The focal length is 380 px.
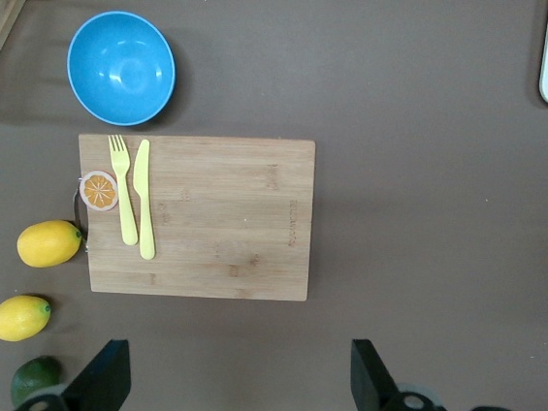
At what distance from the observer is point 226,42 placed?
0.499 meters

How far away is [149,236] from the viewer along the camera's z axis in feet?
1.792

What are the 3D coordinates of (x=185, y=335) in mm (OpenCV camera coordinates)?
(-141, 209, 596)

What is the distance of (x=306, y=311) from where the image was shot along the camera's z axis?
58.3 centimetres

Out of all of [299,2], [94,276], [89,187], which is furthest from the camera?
[94,276]

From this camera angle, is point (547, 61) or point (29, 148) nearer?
point (547, 61)

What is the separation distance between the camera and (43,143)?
0.531 m

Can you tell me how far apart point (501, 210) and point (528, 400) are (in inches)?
12.82

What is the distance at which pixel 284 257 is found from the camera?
0.556 metres

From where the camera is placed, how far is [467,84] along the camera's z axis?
0.507 m

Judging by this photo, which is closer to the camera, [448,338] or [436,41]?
[436,41]

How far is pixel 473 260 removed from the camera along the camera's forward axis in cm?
56.1

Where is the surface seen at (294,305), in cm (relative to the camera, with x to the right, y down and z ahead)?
(3.1, 15.5, 58.1)

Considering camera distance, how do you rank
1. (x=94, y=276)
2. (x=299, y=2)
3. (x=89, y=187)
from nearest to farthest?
(x=299, y=2), (x=89, y=187), (x=94, y=276)

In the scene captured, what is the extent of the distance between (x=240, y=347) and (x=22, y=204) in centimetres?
39.9

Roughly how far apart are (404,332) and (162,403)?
0.416 metres

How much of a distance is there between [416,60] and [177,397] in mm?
635

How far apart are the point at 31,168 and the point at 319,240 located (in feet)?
1.434

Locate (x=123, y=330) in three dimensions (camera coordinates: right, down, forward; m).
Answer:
(-0.242, 0.201, 0.596)

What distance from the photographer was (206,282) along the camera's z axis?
0.566 metres

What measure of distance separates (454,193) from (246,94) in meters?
0.325

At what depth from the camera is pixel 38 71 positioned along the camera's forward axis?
50.9 centimetres

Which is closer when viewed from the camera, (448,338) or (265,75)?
(265,75)
